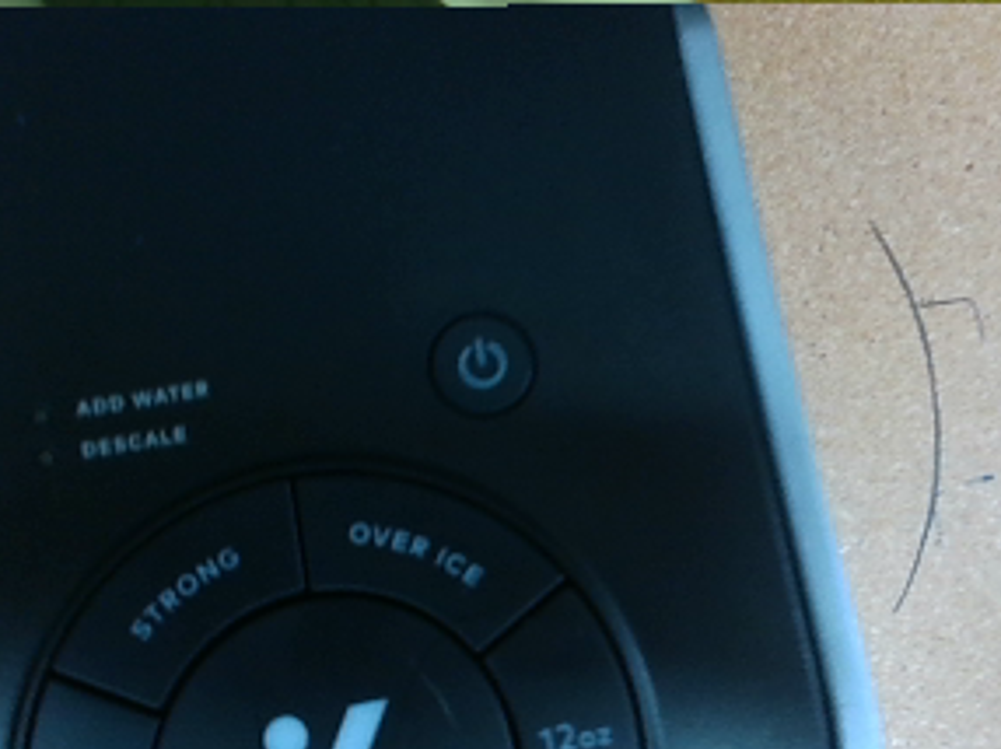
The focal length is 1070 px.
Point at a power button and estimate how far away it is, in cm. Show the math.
Pixel: (481, 358)
Endpoints: (434, 380), (531, 348)
Span in the image = sqrt((531 - 434)^2 + (380 - 348)^2) = 102 px
Physical span: about 1.2 cm
Distance = focal length * physical span / span in the image = 1070 * 1.2 / 102 = 12.6 cm
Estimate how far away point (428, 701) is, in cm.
11.5
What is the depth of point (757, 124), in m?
0.45
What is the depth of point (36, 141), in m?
0.12
